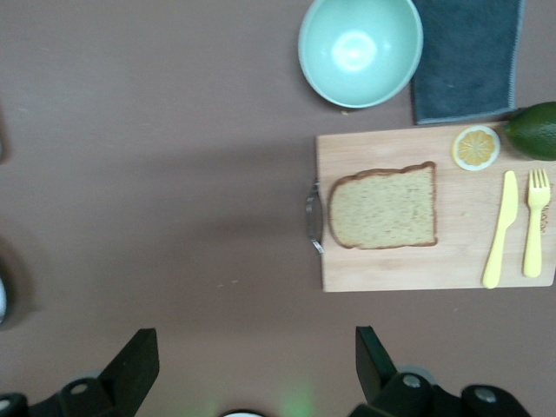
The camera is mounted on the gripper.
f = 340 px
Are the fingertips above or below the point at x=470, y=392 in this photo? Above
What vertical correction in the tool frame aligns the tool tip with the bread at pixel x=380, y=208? Up 1.1 inches
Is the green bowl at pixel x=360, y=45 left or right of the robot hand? Right
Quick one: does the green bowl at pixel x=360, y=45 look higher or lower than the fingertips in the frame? Higher
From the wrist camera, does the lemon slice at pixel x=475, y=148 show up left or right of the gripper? Right
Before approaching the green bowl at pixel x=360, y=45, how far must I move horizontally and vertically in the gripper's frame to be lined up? Right 4.4 inches, then up 9.1 inches
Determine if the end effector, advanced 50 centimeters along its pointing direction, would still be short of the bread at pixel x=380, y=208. No
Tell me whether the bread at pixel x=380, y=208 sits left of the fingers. No
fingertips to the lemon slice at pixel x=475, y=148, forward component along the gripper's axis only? Around 11.0 inches
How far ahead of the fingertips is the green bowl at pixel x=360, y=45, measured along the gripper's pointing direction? Around 10.8 inches
